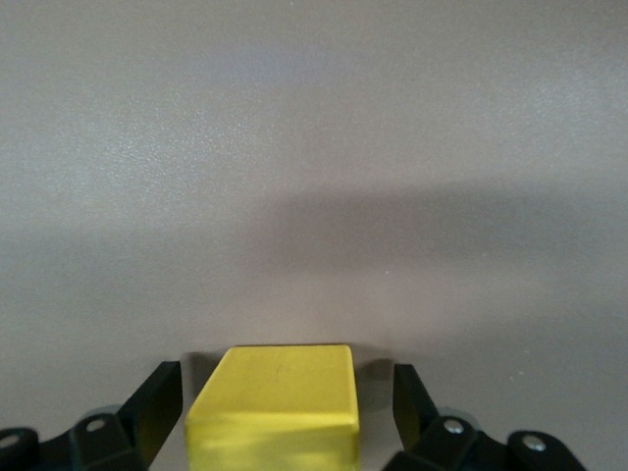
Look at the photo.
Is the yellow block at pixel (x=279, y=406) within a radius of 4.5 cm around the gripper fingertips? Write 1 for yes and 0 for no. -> 0
